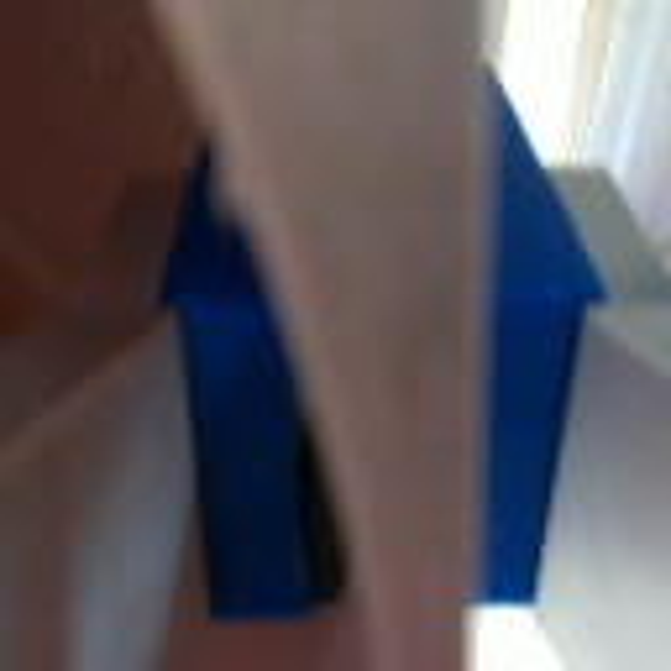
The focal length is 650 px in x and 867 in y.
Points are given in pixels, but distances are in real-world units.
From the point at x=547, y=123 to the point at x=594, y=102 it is 4.7 cm.
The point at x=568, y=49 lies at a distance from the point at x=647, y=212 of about 14.0 cm.
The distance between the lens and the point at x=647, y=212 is 61.4 cm.
